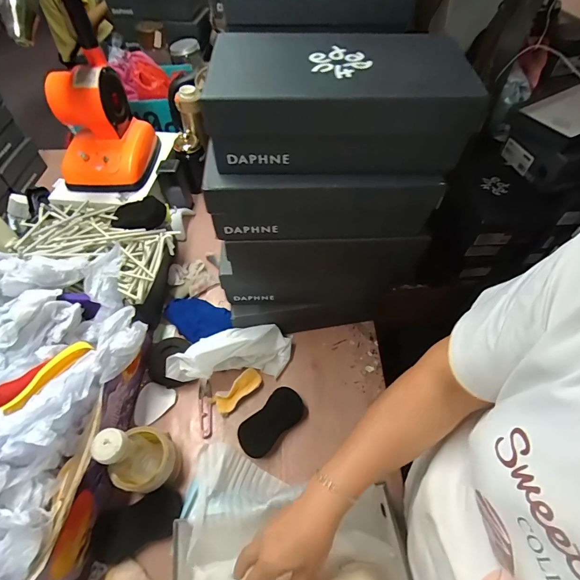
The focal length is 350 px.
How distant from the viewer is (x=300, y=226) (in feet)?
1.576

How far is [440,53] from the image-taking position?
0.483 metres

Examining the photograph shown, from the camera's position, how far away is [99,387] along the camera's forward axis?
52.2 cm

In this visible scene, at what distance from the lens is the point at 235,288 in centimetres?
61.4

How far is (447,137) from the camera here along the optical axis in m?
0.388

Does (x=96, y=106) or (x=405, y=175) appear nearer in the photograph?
(x=405, y=175)

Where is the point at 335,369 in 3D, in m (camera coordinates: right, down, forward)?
(0.087, 0.155, 0.683)

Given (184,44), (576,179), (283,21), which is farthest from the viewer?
(184,44)

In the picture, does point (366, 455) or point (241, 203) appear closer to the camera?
point (366, 455)

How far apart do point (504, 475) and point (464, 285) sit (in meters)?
1.030

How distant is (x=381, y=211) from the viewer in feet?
1.517

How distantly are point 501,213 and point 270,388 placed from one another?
0.773 metres

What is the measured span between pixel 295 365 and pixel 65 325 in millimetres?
400

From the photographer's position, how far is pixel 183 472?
58.3 cm

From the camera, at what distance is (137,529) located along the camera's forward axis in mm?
531

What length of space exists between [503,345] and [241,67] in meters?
0.441

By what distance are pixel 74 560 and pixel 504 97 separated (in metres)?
1.436

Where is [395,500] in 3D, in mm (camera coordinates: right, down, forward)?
(156, 310, 517)

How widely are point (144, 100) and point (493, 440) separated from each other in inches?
42.82

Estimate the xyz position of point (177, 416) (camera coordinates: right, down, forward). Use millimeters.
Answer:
(-204, 229, 636)

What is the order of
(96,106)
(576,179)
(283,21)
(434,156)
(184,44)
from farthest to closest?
1. (184,44)
2. (576,179)
3. (96,106)
4. (283,21)
5. (434,156)

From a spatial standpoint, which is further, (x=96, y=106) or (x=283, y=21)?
(x=96, y=106)

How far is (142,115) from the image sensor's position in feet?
3.265
